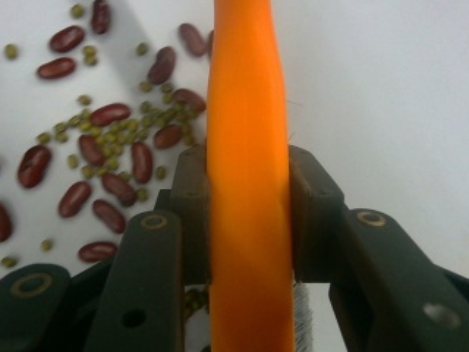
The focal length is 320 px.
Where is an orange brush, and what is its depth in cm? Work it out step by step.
Location: (248, 182)
Edges: (208, 177), (289, 175)
Size in pixels = √((289 − 208)² + (177 − 175)²) = 81 px
Real size ≈ 1.8 cm
Distance from the camera = focal length × real size / size in pixels = 320 × 1.8 / 81 = 7.1 cm
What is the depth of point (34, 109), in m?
0.122
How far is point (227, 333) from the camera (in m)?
0.068
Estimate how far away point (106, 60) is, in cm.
13.2
